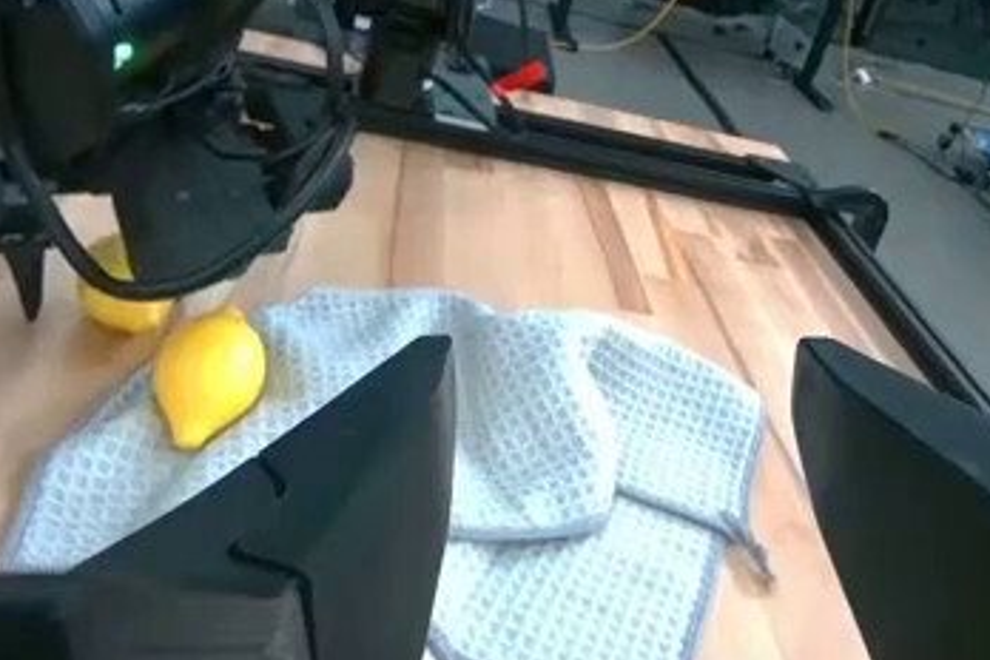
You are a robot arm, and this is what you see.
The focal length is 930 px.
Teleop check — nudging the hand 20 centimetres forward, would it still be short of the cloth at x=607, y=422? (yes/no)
Yes.
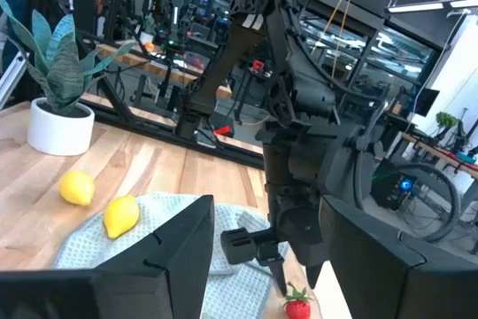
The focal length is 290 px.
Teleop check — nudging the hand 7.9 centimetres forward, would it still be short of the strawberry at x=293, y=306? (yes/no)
Yes.
